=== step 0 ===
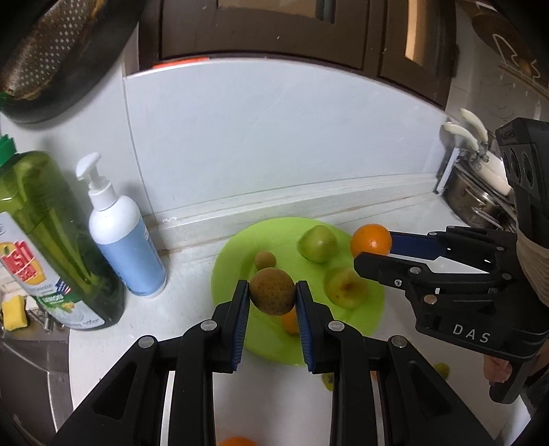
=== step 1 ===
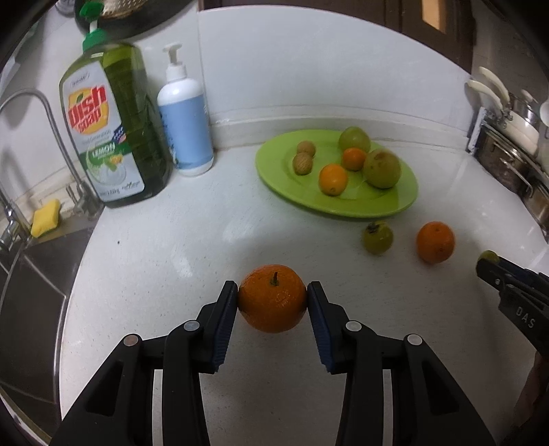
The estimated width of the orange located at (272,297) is 3.5 centimetres.
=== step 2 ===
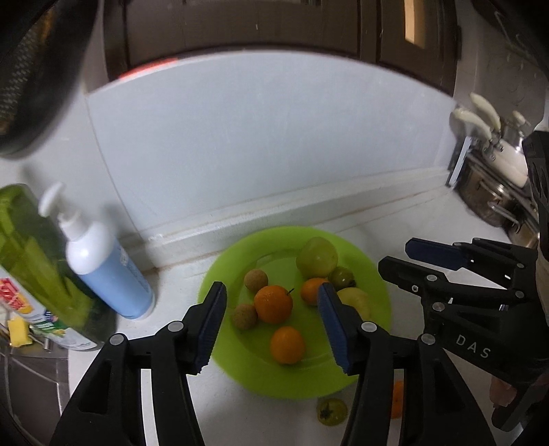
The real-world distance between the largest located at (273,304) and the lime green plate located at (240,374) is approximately 7.8 centimetres.
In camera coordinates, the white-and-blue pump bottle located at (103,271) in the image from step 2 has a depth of 14.5 centimetres.
